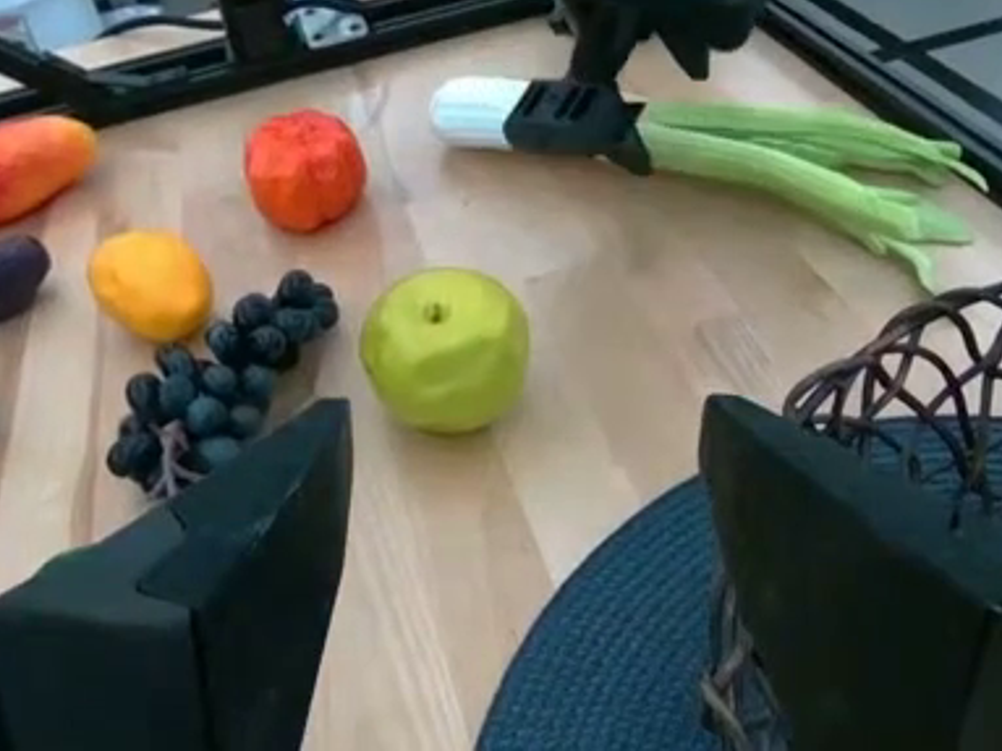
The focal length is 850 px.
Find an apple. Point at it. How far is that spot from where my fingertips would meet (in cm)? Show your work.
Where the fingertips would meet: at (525, 429), depth ≈ 10.9 cm
Apple: at (443, 341), depth ≈ 35.3 cm
Ahead = object depth − fingertip depth = 35.3 − 10.9 = 24.4 cm
Right of the fingertips ≈ -1.0 cm
Down from the fingertips ≈ 0.5 cm
Total distance = √(ahead² + right² + down²) = √(24.4² + (-1.0)² + 0.5²) = 24.4 cm
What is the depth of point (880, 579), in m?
0.069
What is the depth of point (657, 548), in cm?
33.0
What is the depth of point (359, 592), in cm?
33.6
